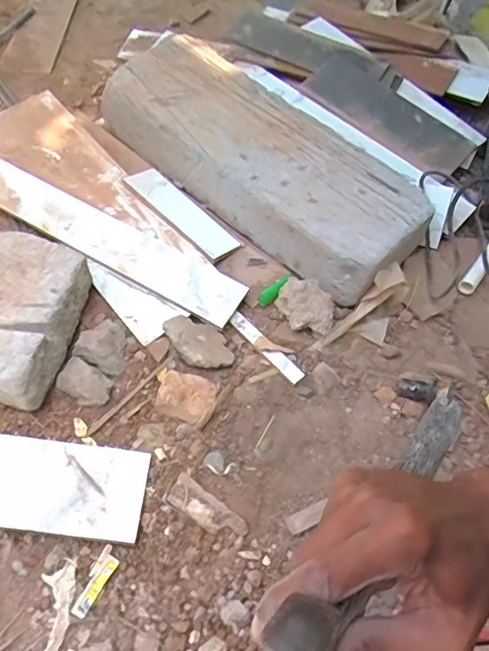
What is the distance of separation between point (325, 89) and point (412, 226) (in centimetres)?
36.8

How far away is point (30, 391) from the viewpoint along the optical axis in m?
0.578

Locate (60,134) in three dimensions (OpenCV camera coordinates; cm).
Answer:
(-29.5, -30.7, 83.8)

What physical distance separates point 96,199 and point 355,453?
0.513 metres

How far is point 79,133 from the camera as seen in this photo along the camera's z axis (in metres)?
0.840

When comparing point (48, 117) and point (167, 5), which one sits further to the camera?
point (167, 5)

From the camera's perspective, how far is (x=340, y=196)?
2.322 ft

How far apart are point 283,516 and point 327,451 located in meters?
0.096

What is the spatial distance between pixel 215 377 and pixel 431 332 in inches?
11.53

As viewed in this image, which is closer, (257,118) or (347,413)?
(347,413)

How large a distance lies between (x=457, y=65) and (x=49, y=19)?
81.8cm

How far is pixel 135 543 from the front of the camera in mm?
542

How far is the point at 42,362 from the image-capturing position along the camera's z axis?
596 mm

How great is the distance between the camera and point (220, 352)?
25.90 inches

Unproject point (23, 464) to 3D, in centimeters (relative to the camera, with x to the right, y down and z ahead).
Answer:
(-23.9, 15.0, 56.3)

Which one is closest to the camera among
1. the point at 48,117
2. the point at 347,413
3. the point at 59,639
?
the point at 59,639

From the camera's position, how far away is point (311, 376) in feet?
2.112

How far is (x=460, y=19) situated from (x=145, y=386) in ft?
3.473

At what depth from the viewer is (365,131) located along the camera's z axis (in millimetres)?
861

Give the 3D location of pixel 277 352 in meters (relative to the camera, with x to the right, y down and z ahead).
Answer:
(0.042, 0.033, 0.650)

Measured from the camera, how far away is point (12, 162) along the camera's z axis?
2.630ft

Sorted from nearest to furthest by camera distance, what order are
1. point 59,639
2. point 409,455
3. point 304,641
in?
point 304,641, point 409,455, point 59,639

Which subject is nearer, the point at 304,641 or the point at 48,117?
the point at 304,641
